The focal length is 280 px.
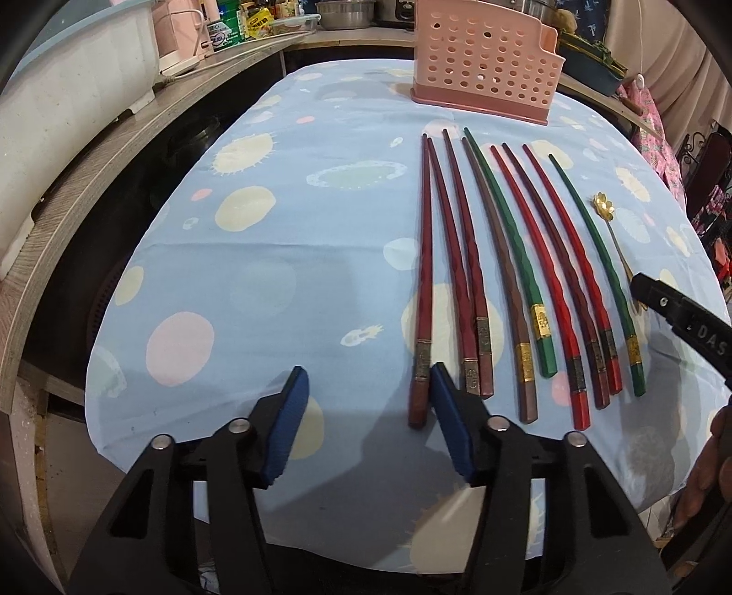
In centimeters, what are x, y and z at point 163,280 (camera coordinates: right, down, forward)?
(-14.1, -1.1, 15.7)

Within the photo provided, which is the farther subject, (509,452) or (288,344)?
(288,344)

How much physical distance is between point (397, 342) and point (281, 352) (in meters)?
0.057

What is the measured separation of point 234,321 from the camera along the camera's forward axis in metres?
0.141

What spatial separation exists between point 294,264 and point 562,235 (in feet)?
0.619

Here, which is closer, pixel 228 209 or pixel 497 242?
pixel 497 242

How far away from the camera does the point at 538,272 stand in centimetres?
15.2

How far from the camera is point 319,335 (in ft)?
0.449

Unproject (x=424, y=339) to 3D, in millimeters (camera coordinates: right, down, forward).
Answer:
(28, 21, 133)

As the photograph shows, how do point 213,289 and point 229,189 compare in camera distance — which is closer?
point 213,289

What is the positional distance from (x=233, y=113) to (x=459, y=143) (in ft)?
1.705

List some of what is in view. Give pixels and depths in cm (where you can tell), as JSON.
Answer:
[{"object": "light blue tablecloth", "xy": [298, 238], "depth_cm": 16.9}, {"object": "counter", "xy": [92, 182]}]

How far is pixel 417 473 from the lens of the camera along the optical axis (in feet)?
0.336

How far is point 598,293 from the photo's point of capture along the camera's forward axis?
13.8 centimetres

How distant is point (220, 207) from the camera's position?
0.621 feet

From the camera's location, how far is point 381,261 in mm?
158

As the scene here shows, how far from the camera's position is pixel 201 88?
0.230 meters

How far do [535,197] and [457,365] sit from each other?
154mm
